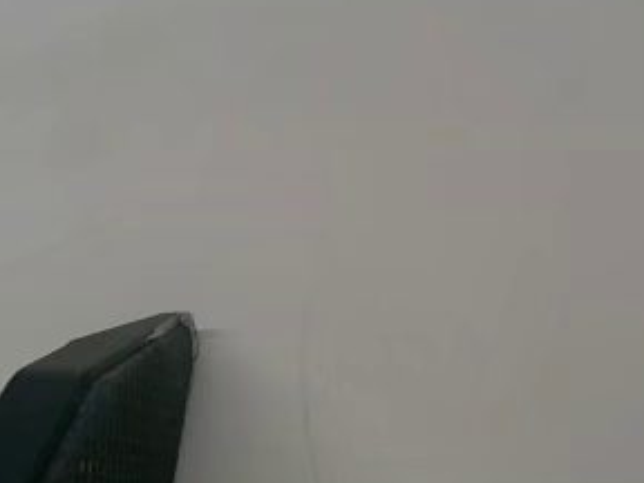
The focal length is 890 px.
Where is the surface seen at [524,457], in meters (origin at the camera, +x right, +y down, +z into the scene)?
(0.022, 0.024, 0.094)

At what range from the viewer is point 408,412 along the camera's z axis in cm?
9.9

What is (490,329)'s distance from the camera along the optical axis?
0.338ft

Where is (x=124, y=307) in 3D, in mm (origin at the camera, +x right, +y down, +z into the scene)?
(-24, 8, 111)

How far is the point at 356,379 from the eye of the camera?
0.334 ft

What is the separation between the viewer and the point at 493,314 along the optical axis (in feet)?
0.341

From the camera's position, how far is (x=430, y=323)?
10.4cm

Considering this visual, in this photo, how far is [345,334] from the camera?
0.344 feet

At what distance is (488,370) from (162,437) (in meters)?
0.037

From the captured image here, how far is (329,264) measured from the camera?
0.110 metres

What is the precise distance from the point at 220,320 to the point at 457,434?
0.032m

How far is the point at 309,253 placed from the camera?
11.2 centimetres

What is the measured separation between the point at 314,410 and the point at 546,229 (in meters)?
0.037

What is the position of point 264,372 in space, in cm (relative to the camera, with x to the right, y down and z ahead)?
(-0.6, 1.5, 10.4)

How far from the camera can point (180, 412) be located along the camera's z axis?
9.3cm
